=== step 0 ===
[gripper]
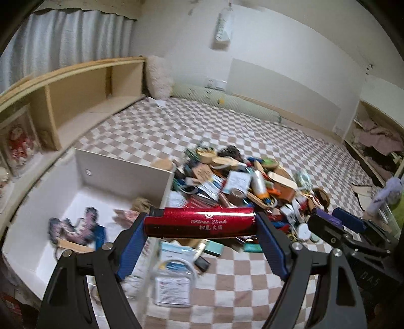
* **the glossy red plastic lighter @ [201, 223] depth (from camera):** 0.102 m.
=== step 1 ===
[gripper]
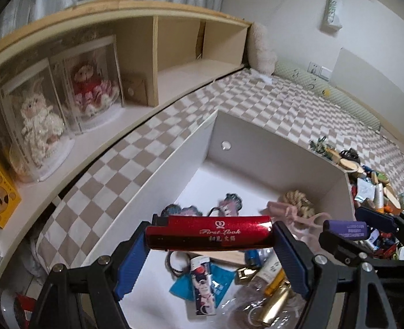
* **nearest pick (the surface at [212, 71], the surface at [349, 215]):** The surface at [349, 215].
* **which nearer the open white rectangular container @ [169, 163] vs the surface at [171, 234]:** The surface at [171, 234].
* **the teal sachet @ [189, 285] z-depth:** 0.188 m.
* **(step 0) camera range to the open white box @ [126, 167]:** 0.303 m.
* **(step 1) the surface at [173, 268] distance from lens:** 0.210 m.
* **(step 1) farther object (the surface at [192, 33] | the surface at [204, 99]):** The surface at [192, 33].
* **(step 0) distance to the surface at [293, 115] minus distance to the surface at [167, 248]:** 0.878 m.
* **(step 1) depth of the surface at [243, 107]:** 0.573 m.
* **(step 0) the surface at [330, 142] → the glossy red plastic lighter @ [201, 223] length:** 1.614 m.
